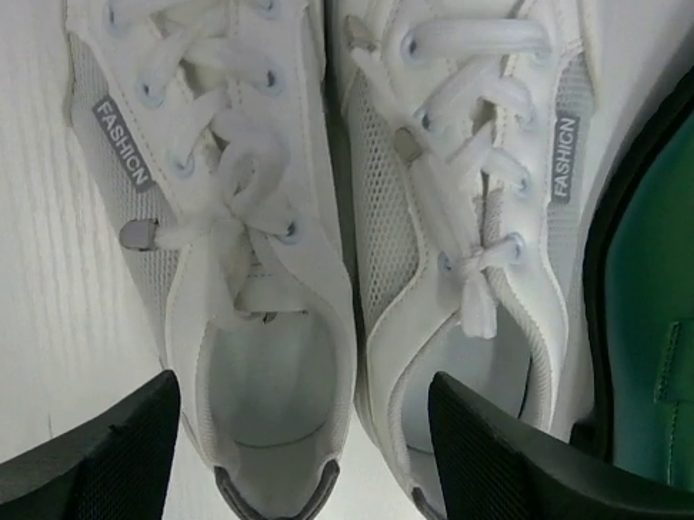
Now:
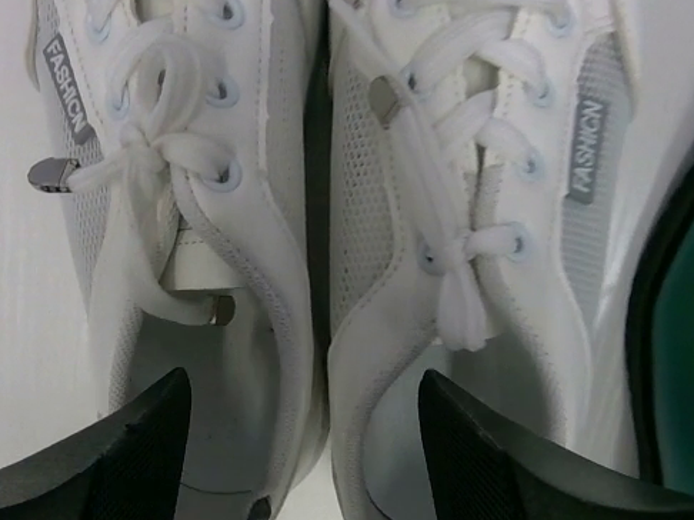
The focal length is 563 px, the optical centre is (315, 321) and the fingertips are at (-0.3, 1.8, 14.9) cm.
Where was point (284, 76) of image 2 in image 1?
[316, 120]
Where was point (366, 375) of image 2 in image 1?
[401, 360]
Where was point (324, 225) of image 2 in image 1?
[347, 223]
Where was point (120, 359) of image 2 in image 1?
[202, 366]
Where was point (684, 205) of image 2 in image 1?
[629, 174]
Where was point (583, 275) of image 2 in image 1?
[562, 259]
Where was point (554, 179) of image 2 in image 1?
[541, 191]
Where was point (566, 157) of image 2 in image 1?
[549, 170]
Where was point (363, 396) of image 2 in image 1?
[398, 376]
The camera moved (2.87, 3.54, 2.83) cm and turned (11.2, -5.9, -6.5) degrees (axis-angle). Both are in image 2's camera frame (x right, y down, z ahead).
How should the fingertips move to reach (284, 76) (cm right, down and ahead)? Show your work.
Match in image 1: (316, 120)
Lens distortion: small
Corrected for the turn = (316, 120) rotated by (-11.2, 5.9, 6.5) degrees = (389, 241)
Disparity in y = 241 - 76 = 165 px
Pixels from centre = 241 - 321 = -80 px
Depth = (focal length × move down - pixels from centre × move ahead) / disparity = (563 × 3.54 - (-80) × 2.83) / 165 = (1993.02 - (-226.4)) / 165 = 2219.42 / 165 = 13.5 cm
Right of the camera = (x - centre x) × depth / focal length = (284 - 315) × 13.5 / 563 = -0.7 cm
Down from the camera = (y - centre y) × depth / focal length = (76 - 321) × 13.5 / 563 = -5.9 cm
From the fingertips = (right, down, depth) - fingertips = (-0.7, -5.9, 13.5) - (-0.3, 1.8, 14.9) = (-0.4, -7.7, -1.4) cm
Between the fingers? no
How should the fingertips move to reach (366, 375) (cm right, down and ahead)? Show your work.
Match in image 1: (401, 360)
Lens distortion: small
Corrected for the turn = (401, 360) rotated by (-11.2, 5.9, 6.5) degrees = (454, 489)
Disparity in y = 489 - 375 = 114 px
Pixels from centre = 489 - 321 = 168 px
Depth = (focal length × move down - pixels from centre × move ahead) / disparity = (563 × 3.54 - 168 × 2.83) / 114 = (1993.02 - 475.44) / 114 = 1517.58 / 114 = 13.3 cm
Right of the camera = (x - centre x) × depth / focal length = (366 - 315) × 13.3 / 563 = 1.2 cm
Down from the camera = (y - centre y) × depth / focal length = (375 - 321) × 13.3 / 563 = 1.3 cm
From the fingertips = (right, down, depth) - fingertips = (1.2, 1.3, 13.3) - (-0.3, 1.8, 14.9) = (1.5, -0.5, -1.6) cm
Between the fingers? maybe
